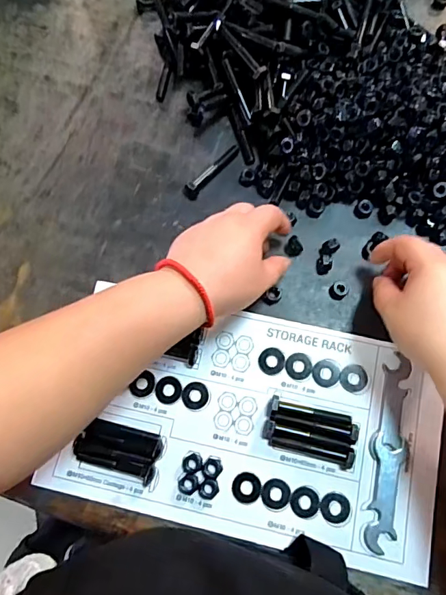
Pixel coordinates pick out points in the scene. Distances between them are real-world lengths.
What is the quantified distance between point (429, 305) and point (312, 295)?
4.85 inches

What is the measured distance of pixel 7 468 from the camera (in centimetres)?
28.8

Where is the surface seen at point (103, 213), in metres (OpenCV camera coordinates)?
(-0.123, -0.087, 0.475)

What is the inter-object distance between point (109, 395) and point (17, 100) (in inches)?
14.91

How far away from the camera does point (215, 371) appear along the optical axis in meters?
0.424

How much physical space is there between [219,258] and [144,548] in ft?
0.673

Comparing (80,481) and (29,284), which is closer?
(80,481)

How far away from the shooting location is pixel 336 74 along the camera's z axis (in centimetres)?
48.5

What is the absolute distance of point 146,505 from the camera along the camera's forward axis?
15.54 inches

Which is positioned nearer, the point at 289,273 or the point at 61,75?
the point at 289,273

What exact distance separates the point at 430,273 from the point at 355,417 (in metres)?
0.144

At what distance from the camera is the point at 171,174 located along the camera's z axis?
486mm

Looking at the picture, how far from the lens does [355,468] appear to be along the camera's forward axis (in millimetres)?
398

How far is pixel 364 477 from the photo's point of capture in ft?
1.296

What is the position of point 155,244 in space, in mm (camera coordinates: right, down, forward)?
(-68, -53, 466)

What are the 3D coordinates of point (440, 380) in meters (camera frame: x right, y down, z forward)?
(0.158, 0.060, 0.334)

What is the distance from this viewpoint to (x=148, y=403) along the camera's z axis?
1.373ft

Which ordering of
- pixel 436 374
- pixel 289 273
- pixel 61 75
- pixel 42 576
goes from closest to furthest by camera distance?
pixel 42 576 → pixel 436 374 → pixel 289 273 → pixel 61 75

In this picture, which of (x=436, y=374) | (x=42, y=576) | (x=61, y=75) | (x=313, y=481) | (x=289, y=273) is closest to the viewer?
(x=42, y=576)

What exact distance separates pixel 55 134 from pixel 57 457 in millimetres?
338

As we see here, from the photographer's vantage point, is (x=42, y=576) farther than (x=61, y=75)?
No

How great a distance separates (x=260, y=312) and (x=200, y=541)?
21.3cm

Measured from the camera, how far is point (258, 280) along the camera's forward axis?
378 millimetres
